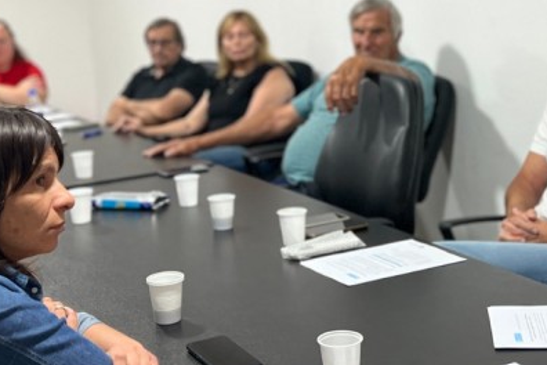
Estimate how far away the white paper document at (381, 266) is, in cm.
227.1
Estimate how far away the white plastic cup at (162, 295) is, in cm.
192.7
